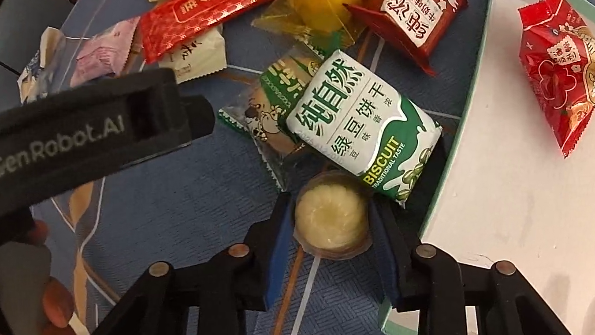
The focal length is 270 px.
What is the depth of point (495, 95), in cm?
13.6
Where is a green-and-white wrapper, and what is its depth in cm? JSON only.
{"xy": [349, 114], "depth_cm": 11.0}
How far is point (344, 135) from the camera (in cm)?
10.9
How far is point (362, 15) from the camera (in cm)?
13.1
